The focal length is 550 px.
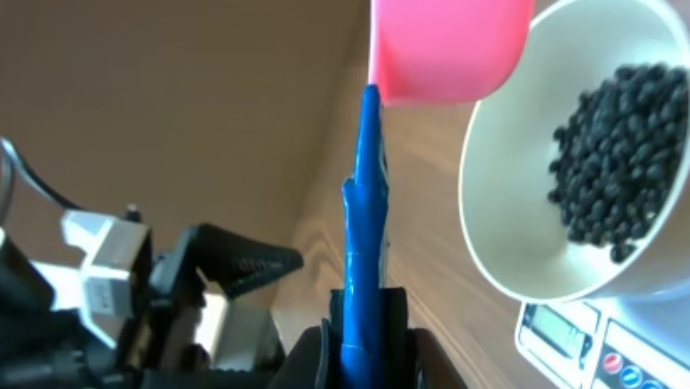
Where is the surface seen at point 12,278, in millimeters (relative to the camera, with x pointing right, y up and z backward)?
(-201, -50, -343)

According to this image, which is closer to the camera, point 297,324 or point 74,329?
point 74,329

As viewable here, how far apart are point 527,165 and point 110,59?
30.34 inches

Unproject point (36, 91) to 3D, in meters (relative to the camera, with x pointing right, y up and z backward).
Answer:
(-0.496, 0.167, -0.888)

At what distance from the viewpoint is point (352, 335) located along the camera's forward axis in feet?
0.269

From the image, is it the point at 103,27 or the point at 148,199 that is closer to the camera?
the point at 103,27

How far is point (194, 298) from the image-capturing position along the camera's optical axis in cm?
39.4

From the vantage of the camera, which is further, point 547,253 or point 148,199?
point 148,199

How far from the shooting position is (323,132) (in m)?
1.047

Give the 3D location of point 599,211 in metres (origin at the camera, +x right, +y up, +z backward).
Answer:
(0.148, -0.010, -0.309)

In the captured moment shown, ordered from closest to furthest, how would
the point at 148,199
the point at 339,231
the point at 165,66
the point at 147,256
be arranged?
1. the point at 147,256
2. the point at 339,231
3. the point at 165,66
4. the point at 148,199

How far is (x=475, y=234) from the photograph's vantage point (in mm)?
334

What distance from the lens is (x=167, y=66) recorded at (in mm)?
928

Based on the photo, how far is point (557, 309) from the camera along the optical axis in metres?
0.362

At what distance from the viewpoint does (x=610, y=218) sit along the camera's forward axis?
12.13 inches

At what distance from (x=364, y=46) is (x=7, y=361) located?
0.713m

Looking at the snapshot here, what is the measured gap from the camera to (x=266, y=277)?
0.405 meters

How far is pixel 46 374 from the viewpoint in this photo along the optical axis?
35.8 centimetres

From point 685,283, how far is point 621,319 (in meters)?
0.056

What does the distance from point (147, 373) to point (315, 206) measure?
0.677 m

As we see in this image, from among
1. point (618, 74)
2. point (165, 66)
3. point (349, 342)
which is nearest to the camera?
point (349, 342)

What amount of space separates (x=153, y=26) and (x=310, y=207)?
0.413 meters

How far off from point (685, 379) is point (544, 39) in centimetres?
20.0
